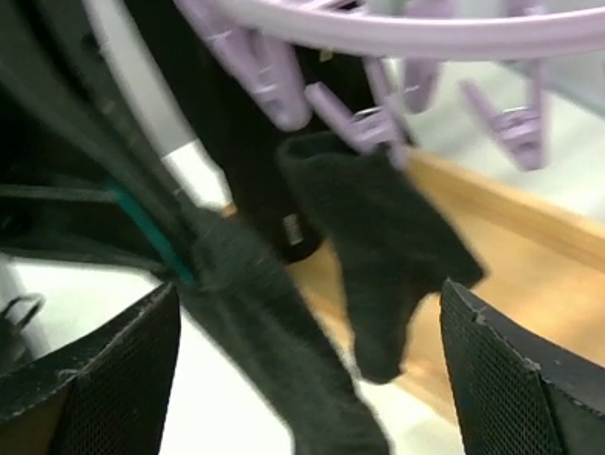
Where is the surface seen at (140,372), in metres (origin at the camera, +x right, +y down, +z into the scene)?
(-0.031, 0.028, 0.116)

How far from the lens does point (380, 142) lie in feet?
0.867

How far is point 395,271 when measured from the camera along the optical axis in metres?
0.350

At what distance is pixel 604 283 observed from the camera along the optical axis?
58.5 cm

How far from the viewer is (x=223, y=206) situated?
0.751 meters

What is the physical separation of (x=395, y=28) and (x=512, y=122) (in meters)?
0.069

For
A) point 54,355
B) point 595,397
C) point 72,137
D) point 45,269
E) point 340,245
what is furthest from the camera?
point 45,269

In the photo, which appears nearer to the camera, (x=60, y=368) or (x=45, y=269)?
(x=60, y=368)

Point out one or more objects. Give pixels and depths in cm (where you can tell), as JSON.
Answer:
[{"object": "plain black sock", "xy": [303, 431], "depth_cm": 21.2}, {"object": "pale-lilac round hanger", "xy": [439, 36]}]

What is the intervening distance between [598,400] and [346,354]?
51.4cm

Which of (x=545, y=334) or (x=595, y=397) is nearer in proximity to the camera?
(x=595, y=397)

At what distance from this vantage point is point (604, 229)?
1.884 feet

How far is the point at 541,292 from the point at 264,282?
49.1cm

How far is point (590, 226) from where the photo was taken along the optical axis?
0.580m

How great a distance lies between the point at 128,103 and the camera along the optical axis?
0.187 m

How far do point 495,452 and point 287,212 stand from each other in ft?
1.558

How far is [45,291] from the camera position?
0.714 meters

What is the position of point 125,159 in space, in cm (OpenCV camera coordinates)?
(-5.1, -2.0, 17.4)
